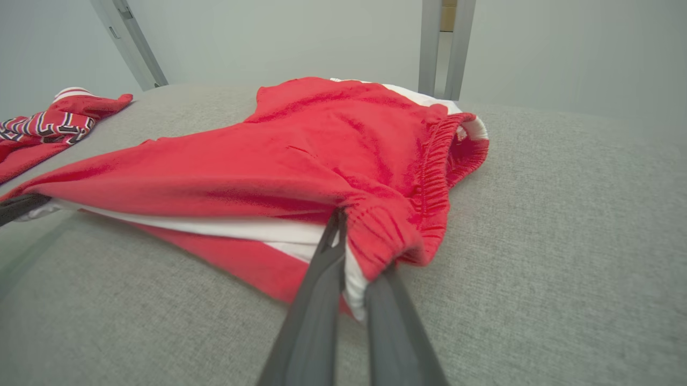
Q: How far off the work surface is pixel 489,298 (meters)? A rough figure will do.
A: 0.00
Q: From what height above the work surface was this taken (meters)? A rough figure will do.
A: 0.14
